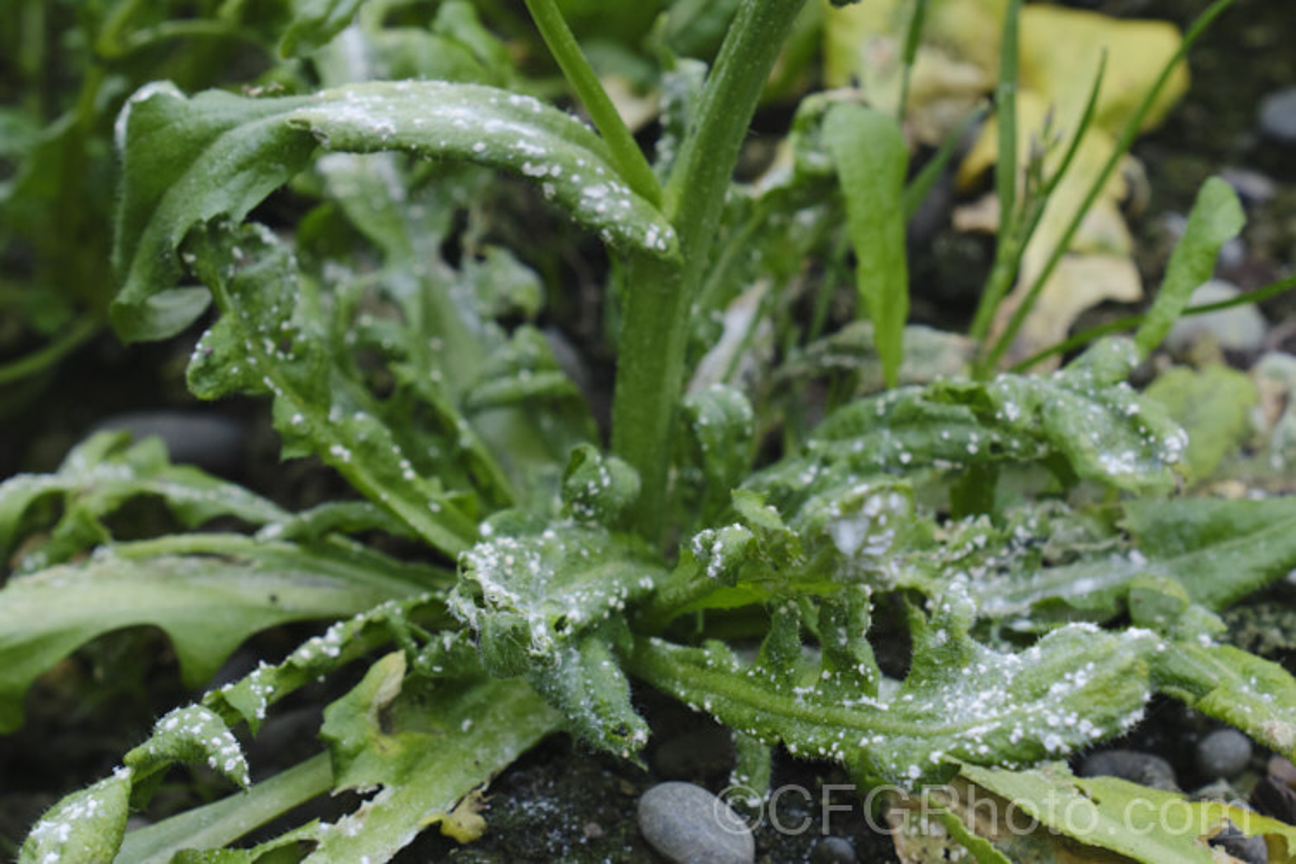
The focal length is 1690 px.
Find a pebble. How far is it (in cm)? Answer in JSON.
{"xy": [187, 436], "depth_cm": 22.1}
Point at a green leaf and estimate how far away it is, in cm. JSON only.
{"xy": [341, 118], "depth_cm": 14.4}
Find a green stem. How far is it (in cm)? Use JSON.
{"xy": [1027, 232], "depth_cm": 17.2}
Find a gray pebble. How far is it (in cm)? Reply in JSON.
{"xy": [1130, 768], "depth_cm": 15.6}
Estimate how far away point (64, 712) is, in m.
0.193
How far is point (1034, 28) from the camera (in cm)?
23.9
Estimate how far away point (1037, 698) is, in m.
0.131
